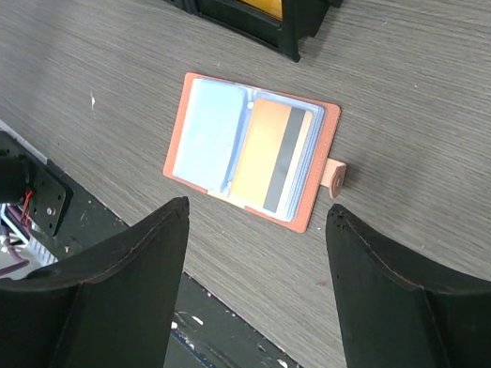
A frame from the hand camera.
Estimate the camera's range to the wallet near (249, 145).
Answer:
311 millimetres
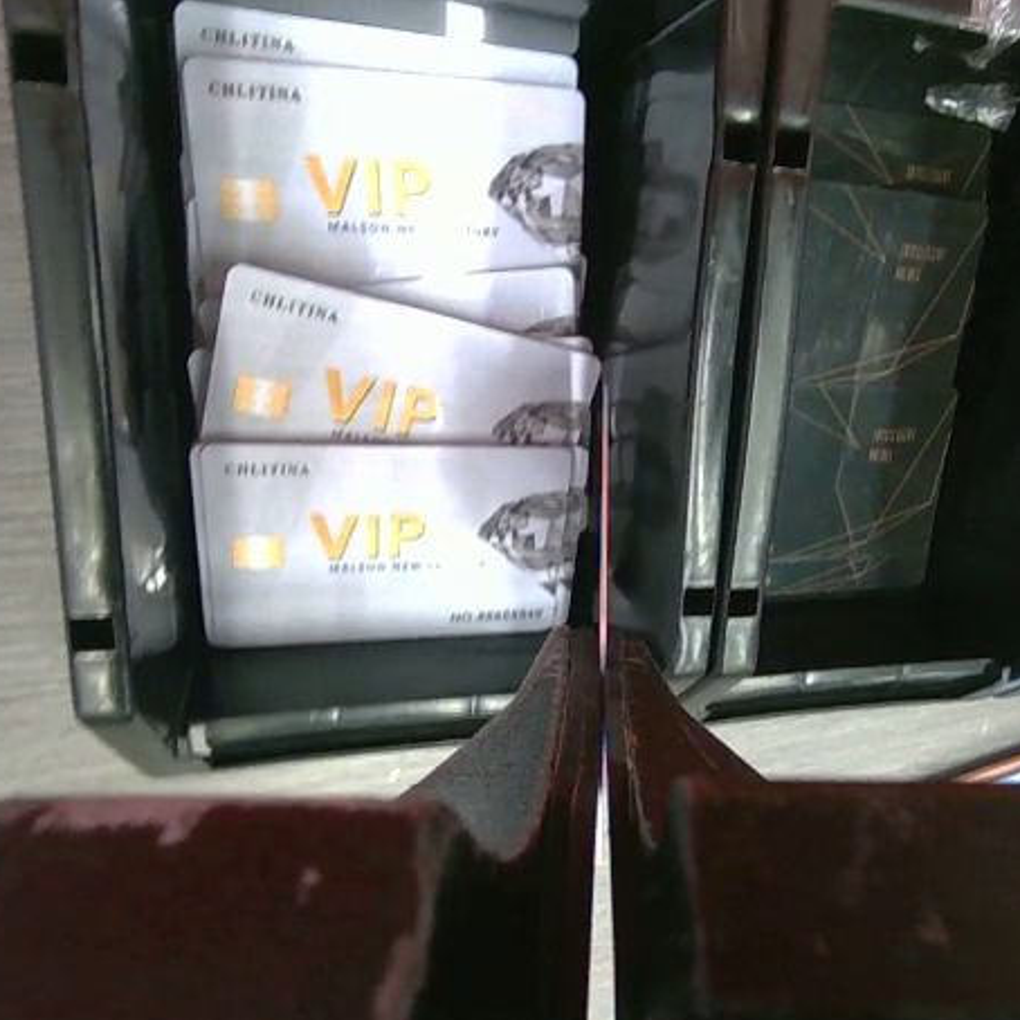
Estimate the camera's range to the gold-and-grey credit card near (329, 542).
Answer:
211 millimetres
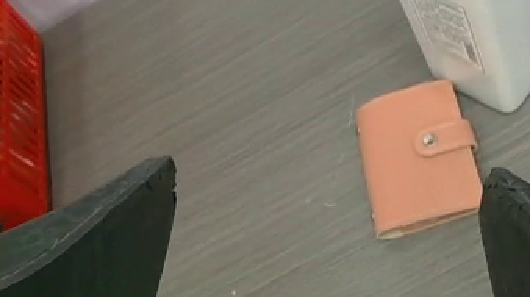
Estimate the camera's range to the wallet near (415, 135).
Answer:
430 millimetres
